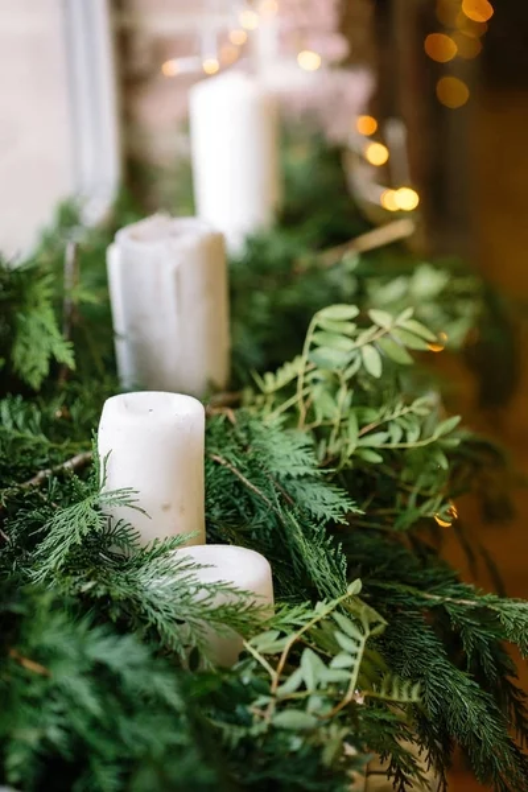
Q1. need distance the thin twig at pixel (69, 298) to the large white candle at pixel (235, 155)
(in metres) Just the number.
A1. 0.33

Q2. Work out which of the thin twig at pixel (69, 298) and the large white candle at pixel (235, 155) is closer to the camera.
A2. thin twig

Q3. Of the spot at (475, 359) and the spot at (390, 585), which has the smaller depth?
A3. spot at (390, 585)

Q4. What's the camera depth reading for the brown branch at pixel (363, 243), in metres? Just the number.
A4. 1.46

